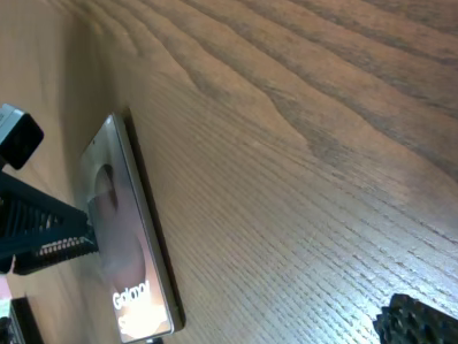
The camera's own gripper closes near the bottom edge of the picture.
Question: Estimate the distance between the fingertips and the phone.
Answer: About 17.2 cm from the phone.

